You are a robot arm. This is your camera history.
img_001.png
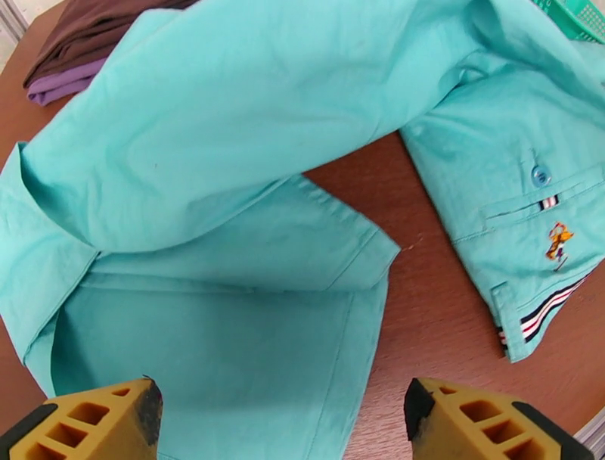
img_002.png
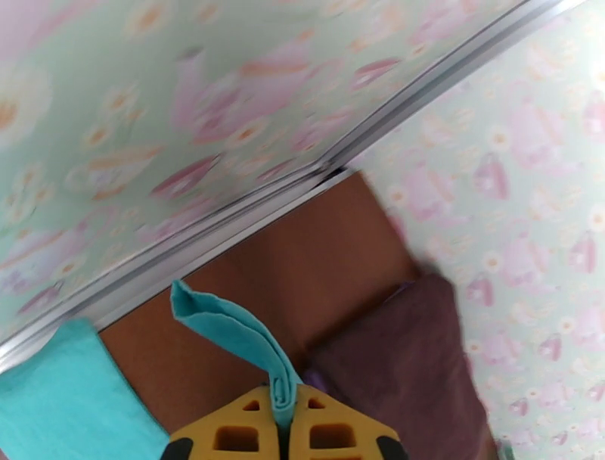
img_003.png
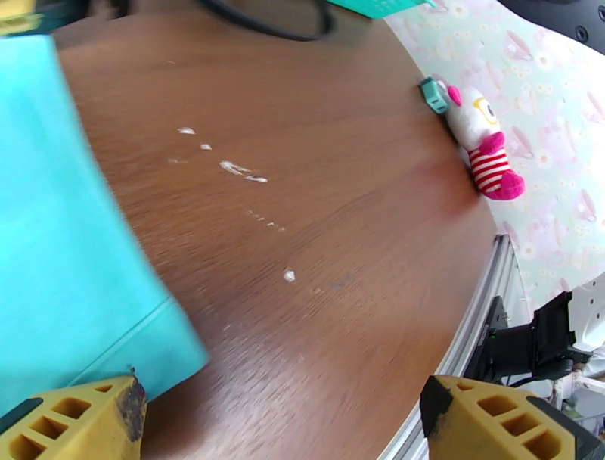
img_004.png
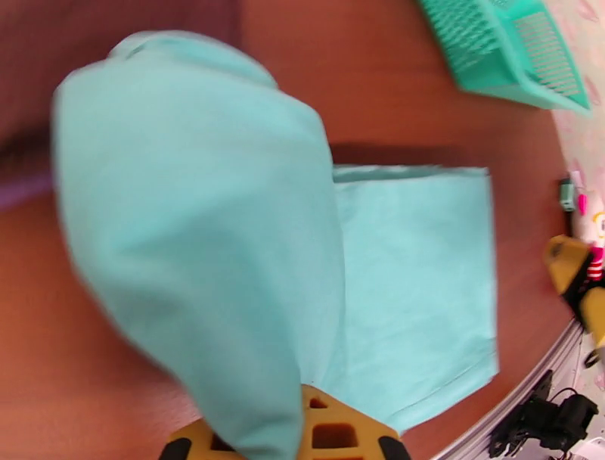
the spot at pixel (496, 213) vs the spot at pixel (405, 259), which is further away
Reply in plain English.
Between the spot at pixel (496, 213) and the spot at pixel (405, 259), the object deeper in the scene is the spot at pixel (496, 213).
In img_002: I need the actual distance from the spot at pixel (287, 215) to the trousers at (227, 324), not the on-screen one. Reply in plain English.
Straight-line distance, the spot at pixel (287, 215) to the trousers at (227, 324): 32.7 centimetres.
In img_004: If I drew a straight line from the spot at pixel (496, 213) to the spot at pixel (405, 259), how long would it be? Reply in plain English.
In the real scene, the spot at pixel (496, 213) and the spot at pixel (405, 259) are separated by 18.1 centimetres, point to point.
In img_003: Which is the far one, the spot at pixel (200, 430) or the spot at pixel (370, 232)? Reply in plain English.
Of the spot at pixel (200, 430) and the spot at pixel (370, 232), the one sitting further away is the spot at pixel (370, 232).
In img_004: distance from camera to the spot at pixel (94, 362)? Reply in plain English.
The z-distance from the camera to the spot at pixel (94, 362) is 18.7 centimetres.
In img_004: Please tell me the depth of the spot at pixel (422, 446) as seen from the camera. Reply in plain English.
The z-distance from the camera to the spot at pixel (422, 446) is 27.7 centimetres.
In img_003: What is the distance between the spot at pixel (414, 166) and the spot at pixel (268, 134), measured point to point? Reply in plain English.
In the real scene, the spot at pixel (414, 166) and the spot at pixel (268, 134) are separated by 17.9 centimetres, point to point.
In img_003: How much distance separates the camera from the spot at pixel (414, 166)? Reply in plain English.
In camera coordinates, the spot at pixel (414, 166) has a depth of 30.2 centimetres.
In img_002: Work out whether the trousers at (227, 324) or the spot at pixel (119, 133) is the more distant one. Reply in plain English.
When the trousers at (227, 324) and the spot at pixel (119, 133) are compared by camera distance, the farther is the spot at pixel (119, 133).
